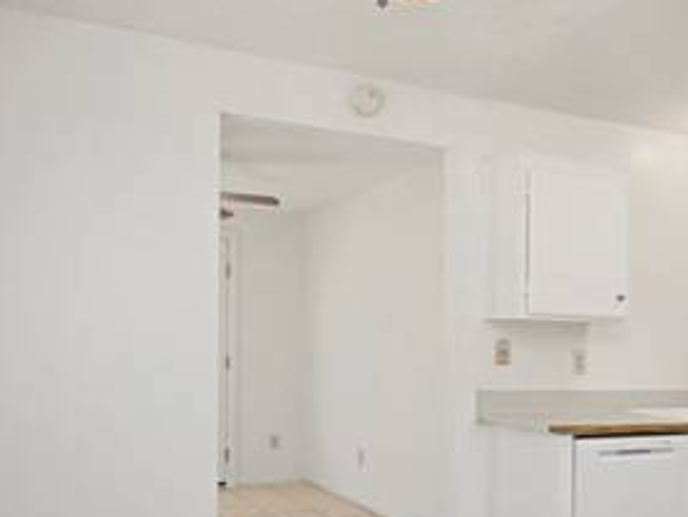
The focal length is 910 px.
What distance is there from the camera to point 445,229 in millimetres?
4360

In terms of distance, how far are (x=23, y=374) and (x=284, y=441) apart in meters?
4.35

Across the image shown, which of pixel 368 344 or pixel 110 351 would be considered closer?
pixel 110 351

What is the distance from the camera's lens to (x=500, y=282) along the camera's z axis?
429 cm

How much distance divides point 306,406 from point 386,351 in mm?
1727

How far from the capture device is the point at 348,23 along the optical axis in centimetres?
379

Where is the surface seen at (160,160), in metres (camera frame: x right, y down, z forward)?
(-0.70, -0.37, 3.85)

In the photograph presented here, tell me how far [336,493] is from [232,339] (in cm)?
160

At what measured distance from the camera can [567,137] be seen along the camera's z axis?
461 centimetres

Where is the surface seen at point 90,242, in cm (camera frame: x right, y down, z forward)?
(-94, -5, 373)

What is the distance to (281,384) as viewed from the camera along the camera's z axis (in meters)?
7.80

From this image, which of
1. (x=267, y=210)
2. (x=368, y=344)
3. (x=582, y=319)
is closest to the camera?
(x=582, y=319)

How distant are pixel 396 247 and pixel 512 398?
1.97 meters

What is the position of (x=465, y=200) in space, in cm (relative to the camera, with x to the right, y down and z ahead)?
(60, -27, 438)

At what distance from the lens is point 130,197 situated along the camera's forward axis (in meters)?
3.79

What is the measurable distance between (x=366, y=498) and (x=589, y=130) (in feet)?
10.4

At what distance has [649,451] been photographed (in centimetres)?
380

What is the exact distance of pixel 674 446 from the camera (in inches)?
151

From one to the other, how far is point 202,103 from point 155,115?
0.20 m

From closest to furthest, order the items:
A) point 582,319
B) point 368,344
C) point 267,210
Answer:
point 582,319, point 368,344, point 267,210

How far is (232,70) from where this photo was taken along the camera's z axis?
157 inches

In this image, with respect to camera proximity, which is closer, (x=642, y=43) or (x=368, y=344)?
(x=642, y=43)

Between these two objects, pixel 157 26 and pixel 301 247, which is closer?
pixel 157 26
